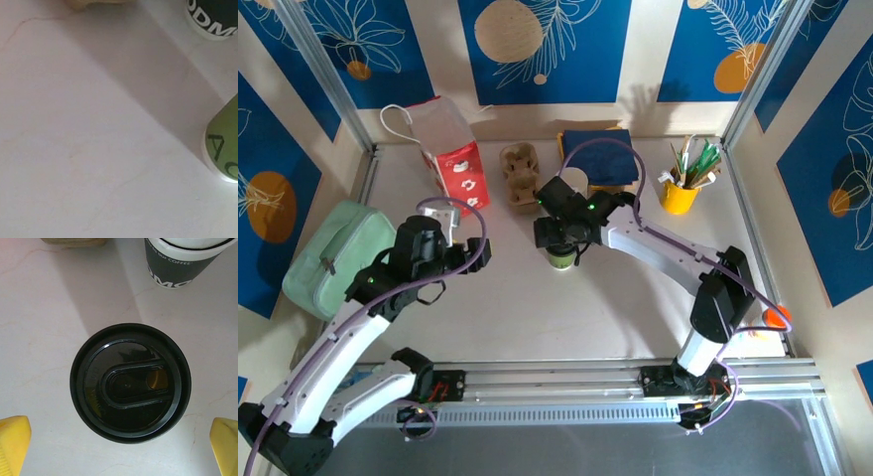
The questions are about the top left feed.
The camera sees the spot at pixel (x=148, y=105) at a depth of 372 mm.
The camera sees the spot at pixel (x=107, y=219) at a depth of 323 mm.
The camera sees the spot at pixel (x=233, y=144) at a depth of 310 mm.
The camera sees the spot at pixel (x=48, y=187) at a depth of 319 mm.
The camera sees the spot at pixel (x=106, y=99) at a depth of 362 mm.
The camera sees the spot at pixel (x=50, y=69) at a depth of 357 mm.
